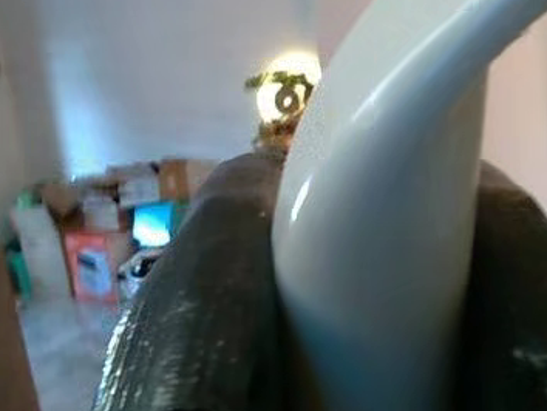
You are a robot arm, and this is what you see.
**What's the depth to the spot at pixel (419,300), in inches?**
2.4

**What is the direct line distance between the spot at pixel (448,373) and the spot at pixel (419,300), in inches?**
0.4

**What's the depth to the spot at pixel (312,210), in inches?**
2.3

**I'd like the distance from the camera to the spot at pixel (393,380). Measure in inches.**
2.5

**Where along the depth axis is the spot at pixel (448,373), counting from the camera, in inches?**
2.5

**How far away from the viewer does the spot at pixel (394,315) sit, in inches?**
2.4

